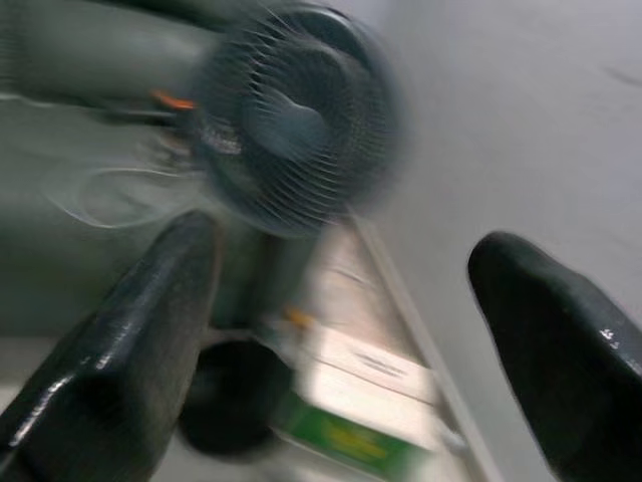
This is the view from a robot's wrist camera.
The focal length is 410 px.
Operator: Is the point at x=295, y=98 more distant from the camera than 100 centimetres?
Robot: no
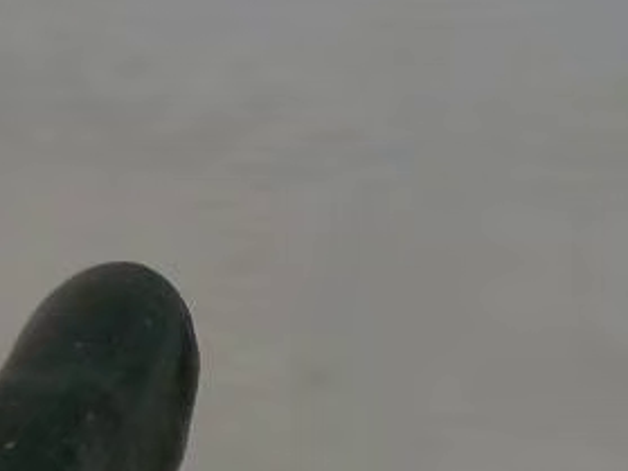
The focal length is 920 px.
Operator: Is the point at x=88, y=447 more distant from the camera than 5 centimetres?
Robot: yes
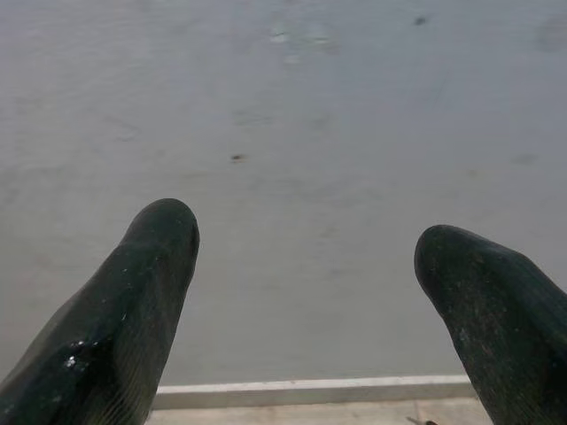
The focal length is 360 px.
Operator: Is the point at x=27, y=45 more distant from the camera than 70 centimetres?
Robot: no
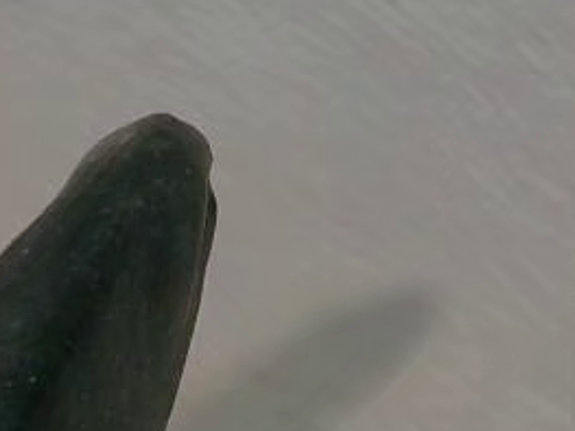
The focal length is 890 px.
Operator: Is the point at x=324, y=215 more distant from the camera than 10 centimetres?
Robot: yes
